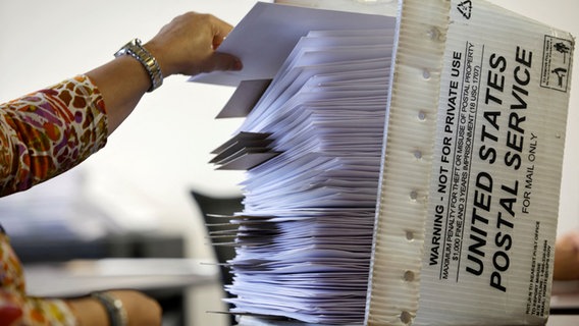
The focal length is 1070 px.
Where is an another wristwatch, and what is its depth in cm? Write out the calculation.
Location: (144, 60)
Opposite edges: (127, 43), (162, 83)
Size in pixels = sqrt((162 - 127)^2 + (83 - 43)^2) = 53 px
Real size: about 6.3 cm
Distance = focal length * real size / size in pixels = 1070 * 6.3 / 53 = 127.2 cm
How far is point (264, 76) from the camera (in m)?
1.302
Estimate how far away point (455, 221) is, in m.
1.065
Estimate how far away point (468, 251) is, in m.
1.068
